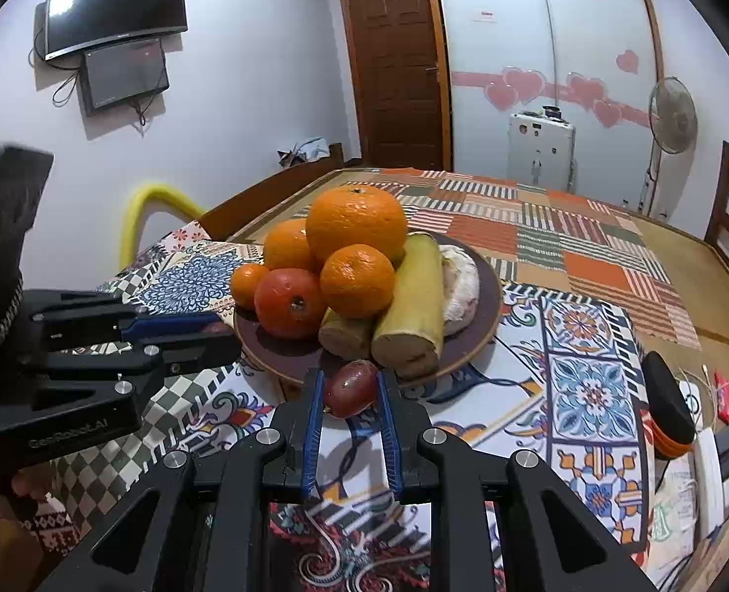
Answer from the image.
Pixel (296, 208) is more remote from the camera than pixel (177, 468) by 91.8 cm.
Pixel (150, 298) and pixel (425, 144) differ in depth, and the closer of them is pixel (150, 298).
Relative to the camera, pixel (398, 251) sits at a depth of 18.0 cm.
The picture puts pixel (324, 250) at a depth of 17.6 cm.
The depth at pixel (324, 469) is 13.3 cm.
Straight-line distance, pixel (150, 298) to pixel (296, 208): 75.8 cm.
